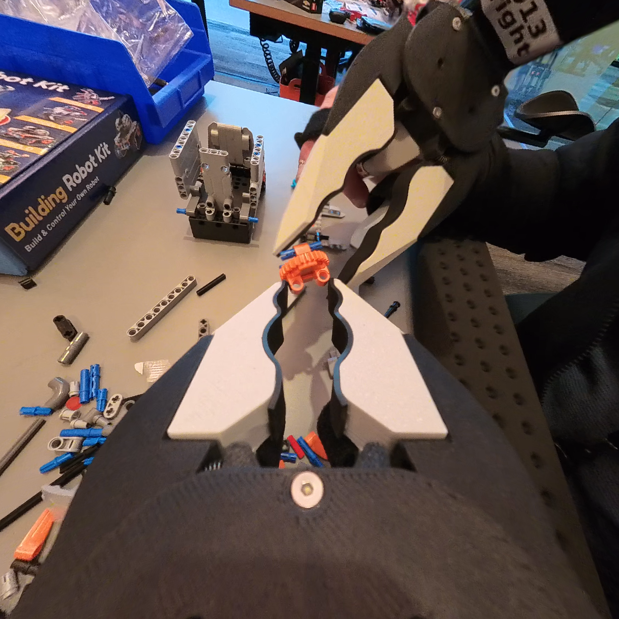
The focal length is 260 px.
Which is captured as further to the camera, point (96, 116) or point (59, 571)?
point (96, 116)

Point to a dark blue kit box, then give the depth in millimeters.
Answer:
(57, 167), 223 millimeters

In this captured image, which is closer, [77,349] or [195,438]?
[195,438]

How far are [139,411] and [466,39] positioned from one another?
224 millimetres

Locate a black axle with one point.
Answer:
[211,284]

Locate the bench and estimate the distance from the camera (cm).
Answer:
[117,268], 23.7 cm

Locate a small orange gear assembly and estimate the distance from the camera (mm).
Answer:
(304, 268), 137 mm

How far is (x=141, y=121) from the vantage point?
319 mm

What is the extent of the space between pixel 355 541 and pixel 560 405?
272mm

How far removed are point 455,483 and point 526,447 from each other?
19.1 centimetres

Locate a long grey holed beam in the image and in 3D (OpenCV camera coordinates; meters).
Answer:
(162,308), at (-0.121, -0.001, 0.214)

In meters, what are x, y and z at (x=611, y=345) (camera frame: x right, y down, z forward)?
(0.235, 0.028, 0.202)

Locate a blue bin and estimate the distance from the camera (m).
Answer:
(100,67), 0.278 m

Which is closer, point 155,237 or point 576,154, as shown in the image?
point 155,237

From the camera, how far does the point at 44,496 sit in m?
0.138

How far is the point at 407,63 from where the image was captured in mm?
131

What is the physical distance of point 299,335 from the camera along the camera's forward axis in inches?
9.02

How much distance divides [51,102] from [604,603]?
57.4 centimetres

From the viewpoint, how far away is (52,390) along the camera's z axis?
0.580ft

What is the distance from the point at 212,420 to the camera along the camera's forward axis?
65 mm

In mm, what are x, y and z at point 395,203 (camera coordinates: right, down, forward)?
(53, -65, 159)

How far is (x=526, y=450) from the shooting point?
0.601 feet

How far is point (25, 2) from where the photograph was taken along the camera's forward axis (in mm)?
262
